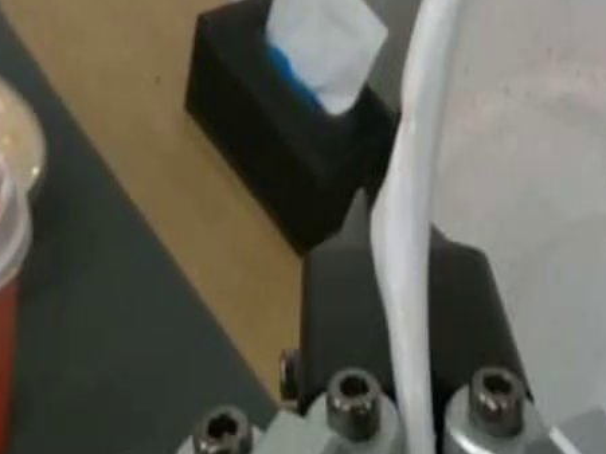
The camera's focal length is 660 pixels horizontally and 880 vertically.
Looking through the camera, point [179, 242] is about 65 cm away.
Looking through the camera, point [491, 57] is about 18 cm away.
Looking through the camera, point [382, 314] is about 11 cm away.
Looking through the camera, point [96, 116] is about 71 cm away.
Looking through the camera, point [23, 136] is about 57 cm away.
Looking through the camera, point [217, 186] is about 70 cm away.
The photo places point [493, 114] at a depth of 19 cm.
